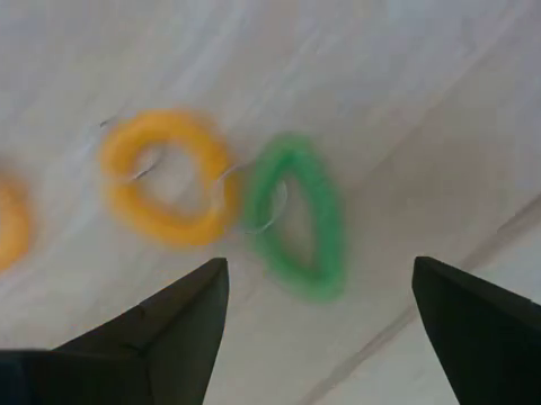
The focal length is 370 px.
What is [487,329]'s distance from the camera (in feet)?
0.232

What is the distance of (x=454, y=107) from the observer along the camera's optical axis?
0.380 feet

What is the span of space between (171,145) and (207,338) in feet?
0.234

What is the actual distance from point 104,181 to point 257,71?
70 mm

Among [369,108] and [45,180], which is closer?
[369,108]

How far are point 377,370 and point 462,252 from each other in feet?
0.186

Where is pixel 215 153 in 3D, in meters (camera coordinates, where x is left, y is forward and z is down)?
(0.019, 0.130, -0.017)

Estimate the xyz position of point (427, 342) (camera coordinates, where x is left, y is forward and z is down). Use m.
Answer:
(-0.059, 0.134, 0.053)

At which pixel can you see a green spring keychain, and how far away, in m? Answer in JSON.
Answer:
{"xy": [298, 216], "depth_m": 0.131}

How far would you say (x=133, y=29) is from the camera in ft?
0.409

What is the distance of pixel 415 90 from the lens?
0.117 m

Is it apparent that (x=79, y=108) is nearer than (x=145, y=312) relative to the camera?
No

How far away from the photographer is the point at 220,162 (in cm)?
13.0

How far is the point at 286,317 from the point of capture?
5.52 inches

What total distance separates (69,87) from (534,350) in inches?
5.99

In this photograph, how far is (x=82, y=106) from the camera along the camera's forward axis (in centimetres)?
13.3

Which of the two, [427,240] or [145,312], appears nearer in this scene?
[145,312]

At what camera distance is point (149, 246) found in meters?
0.141
